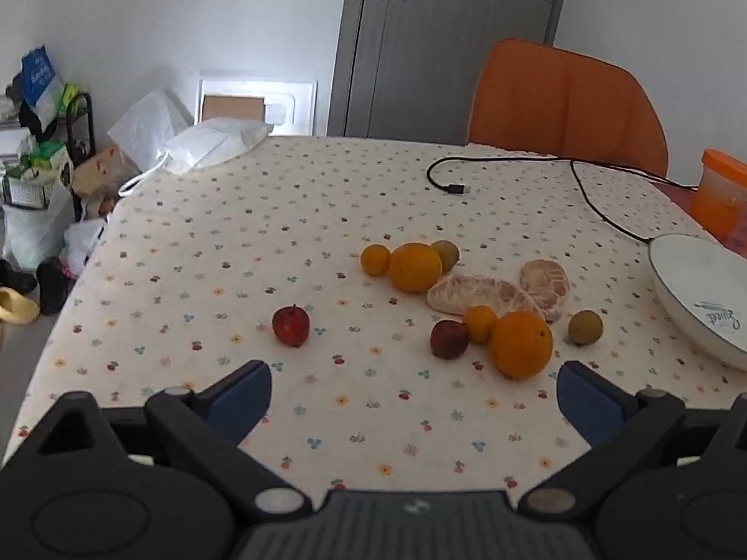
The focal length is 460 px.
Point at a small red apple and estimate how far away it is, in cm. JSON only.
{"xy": [291, 324], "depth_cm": 27.7}
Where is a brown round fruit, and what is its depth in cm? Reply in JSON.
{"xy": [447, 341], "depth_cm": 29.2}
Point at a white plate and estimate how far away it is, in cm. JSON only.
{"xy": [724, 302], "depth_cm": 41.3}
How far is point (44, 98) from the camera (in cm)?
121.6
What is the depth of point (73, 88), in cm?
131.9
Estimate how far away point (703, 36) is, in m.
1.036
